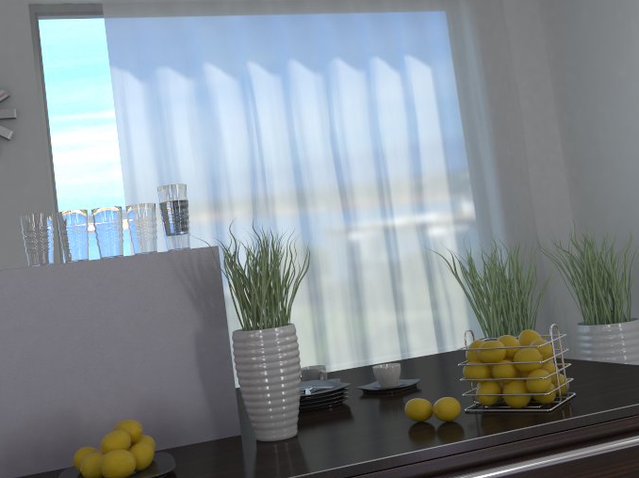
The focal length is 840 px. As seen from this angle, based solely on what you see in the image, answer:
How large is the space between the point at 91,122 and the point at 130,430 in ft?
11.9

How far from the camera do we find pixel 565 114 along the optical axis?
602cm

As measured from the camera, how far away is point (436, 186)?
5.61 meters

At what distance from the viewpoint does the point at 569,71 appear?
5.91 meters

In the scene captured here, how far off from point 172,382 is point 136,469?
0.31 meters

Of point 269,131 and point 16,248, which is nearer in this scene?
point 16,248

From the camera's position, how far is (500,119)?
5841 mm

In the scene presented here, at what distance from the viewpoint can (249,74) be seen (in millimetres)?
5208

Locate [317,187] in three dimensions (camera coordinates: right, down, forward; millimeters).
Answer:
(-16, -327, 5306)

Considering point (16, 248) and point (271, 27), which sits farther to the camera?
point (271, 27)

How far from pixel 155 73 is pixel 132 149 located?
0.49 metres

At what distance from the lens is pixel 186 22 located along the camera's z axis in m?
5.02

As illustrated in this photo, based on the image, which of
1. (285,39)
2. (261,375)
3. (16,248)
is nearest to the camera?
(261,375)

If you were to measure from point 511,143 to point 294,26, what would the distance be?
1707 mm

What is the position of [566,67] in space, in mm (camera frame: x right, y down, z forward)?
(1730, -1208, 5937)

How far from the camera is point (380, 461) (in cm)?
158

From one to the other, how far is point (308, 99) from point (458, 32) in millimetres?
1223

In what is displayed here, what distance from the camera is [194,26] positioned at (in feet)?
16.7

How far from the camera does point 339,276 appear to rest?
5.28m

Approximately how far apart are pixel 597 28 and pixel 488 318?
2.09 metres

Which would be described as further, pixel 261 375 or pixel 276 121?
pixel 276 121

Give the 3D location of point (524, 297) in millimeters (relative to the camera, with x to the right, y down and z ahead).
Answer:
(1232, 352, 5155)

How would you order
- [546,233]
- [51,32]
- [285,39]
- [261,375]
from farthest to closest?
[546,233] > [285,39] > [51,32] > [261,375]
